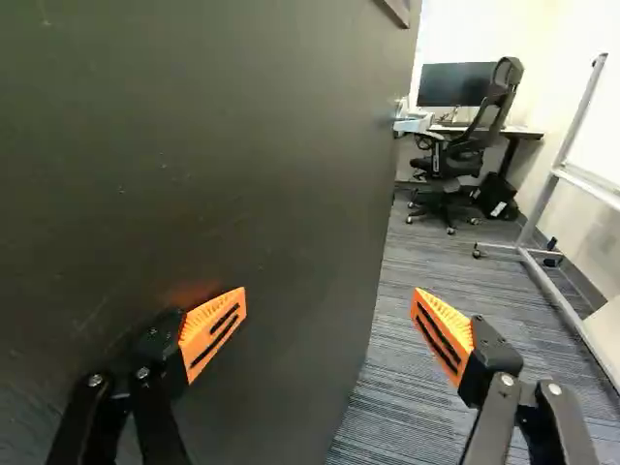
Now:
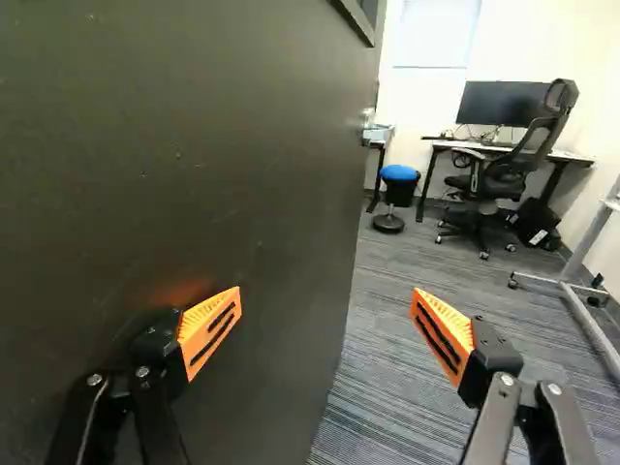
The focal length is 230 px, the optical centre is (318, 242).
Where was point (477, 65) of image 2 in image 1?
[431, 48]
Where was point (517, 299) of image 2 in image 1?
[481, 267]
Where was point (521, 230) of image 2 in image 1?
[483, 203]
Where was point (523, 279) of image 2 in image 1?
[486, 248]
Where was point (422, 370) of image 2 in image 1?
[399, 340]
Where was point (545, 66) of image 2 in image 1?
[495, 45]
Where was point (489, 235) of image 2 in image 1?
[454, 212]
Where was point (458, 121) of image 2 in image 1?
[418, 104]
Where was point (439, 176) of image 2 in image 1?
[405, 159]
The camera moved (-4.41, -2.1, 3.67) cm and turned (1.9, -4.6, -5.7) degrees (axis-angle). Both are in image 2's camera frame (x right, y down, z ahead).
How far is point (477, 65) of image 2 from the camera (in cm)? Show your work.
In image 1: (431, 48)
Lens distortion: small
Without the rotation = (431, 48) rotated by (-1.9, 4.6, 5.7) degrees = (471, 65)
Disparity in x = 471 - 477 = -6 px, too small to triangulate
Depth by eye ≈ 221.0 cm
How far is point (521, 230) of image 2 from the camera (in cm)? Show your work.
In image 1: (483, 203)
Lens distortion: small
Without the rotation = (483, 203) rotated by (-1.9, 4.6, 5.7) degrees = (515, 227)
Disparity in x = 515 - 521 = -6 px, too small to triangulate
Depth by eye ≈ 224.0 cm
